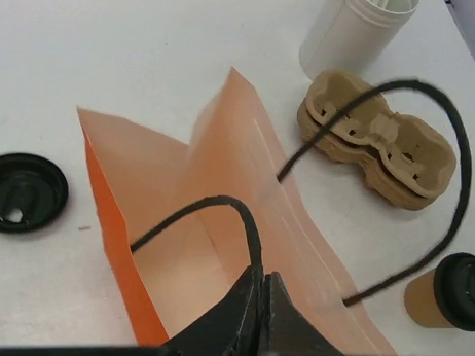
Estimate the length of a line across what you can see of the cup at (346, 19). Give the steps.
Actual size ≈ 9.6 cm
Endpoints: (323, 7), (388, 42)
Size in pixels = sqrt((388 - 323)^2 + (42 - 7)^2) = 74 px
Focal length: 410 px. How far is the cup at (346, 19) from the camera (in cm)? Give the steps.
Distance from the camera = focal length * actual size / size in pixels = 410 * 9.6 / 74 = 53.2 cm
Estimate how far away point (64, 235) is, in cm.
42.1
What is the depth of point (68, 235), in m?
0.422
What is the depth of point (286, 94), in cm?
57.5
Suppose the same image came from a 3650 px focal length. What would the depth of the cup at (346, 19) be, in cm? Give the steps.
Distance from the camera = focal length * actual size / size in pixels = 3650 * 9.6 / 74 = 473.5 cm
